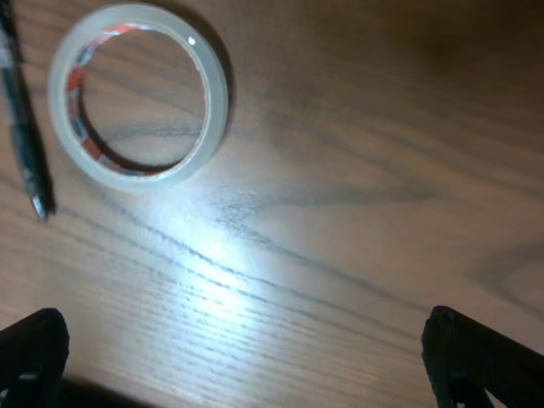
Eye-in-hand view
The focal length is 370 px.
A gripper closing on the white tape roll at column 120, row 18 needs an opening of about 9.3 cm.
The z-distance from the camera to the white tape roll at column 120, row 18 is 17.6 cm.
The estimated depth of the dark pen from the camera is 20.6 cm.
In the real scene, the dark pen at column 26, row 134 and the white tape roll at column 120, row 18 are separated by 8.6 cm, point to point.
